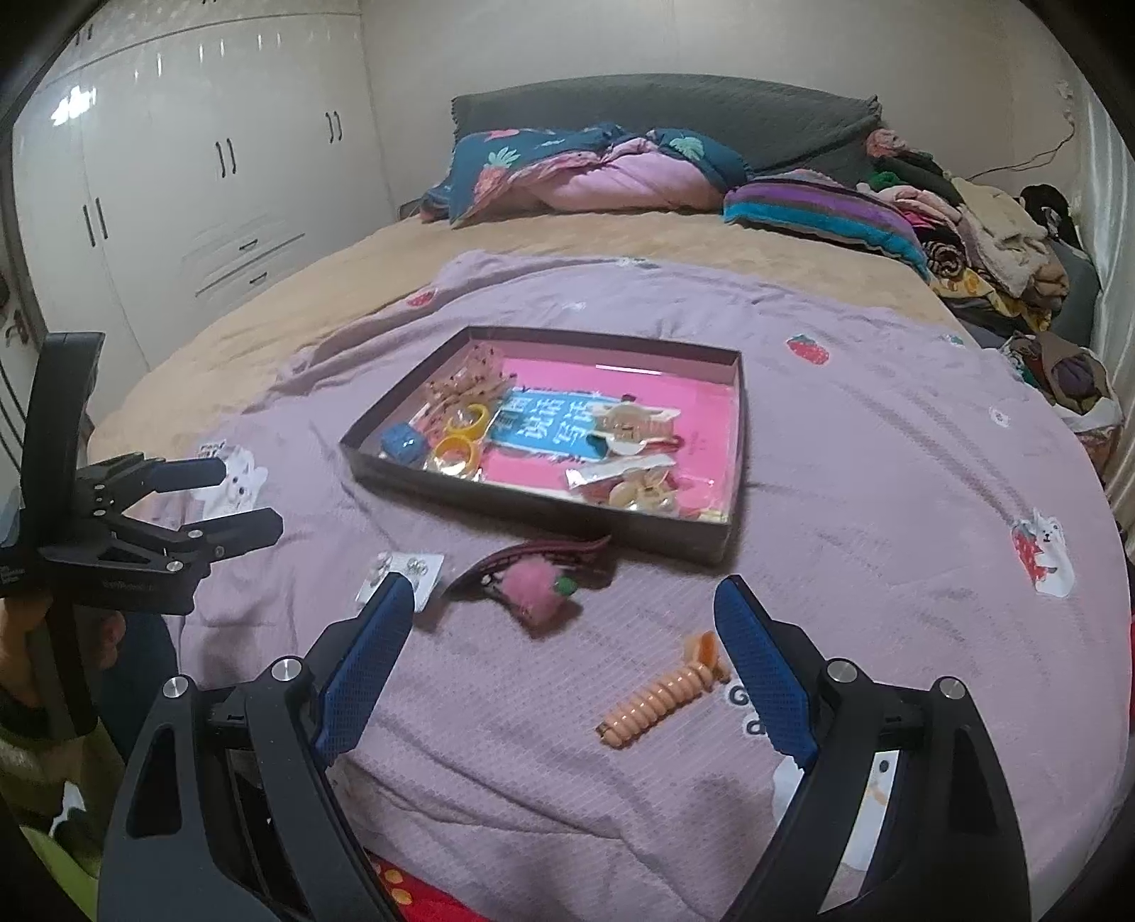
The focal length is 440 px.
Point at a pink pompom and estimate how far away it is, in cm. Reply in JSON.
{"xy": [533, 587], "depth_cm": 23.5}
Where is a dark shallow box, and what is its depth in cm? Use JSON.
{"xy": [703, 369], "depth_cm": 41.4}
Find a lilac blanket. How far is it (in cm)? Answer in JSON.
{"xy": [900, 469], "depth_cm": 29.5}
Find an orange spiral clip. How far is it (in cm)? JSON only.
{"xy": [703, 667], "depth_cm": 20.1}
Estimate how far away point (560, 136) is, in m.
1.188
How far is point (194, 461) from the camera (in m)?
0.204
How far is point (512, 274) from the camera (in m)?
0.687
